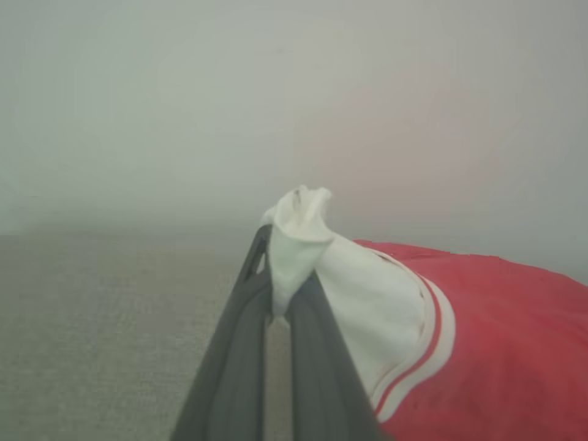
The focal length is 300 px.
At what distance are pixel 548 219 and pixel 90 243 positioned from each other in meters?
0.649

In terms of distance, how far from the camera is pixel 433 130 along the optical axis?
392 mm

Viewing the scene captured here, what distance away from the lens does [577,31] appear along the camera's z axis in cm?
32.3

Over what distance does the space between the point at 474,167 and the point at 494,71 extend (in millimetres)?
128

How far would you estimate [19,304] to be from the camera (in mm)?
235

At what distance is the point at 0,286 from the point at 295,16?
15.34 inches

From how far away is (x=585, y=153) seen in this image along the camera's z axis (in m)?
0.409

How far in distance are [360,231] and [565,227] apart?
0.344 metres

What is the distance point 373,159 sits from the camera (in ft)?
1.366

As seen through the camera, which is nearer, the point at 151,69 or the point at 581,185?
the point at 151,69

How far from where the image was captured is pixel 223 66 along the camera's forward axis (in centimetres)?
35.1

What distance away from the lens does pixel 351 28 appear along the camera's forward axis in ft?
1.072

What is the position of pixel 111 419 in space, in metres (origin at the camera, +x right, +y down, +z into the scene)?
(-0.113, 0.124, 0.182)

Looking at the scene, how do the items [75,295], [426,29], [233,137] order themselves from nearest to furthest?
[75,295] < [426,29] < [233,137]

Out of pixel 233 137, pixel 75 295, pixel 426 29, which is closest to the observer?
pixel 75 295

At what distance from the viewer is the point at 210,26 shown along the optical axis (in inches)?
12.88

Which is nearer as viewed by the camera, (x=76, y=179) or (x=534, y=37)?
(x=534, y=37)

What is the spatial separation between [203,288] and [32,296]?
0.140 meters

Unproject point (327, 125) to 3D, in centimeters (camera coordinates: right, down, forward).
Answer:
(4.5, -12.5, 39.0)

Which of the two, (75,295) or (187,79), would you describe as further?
(187,79)

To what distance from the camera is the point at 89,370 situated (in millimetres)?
203

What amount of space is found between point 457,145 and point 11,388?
0.508 meters

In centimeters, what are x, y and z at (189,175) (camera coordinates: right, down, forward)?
(-15.4, -6.7, 43.6)
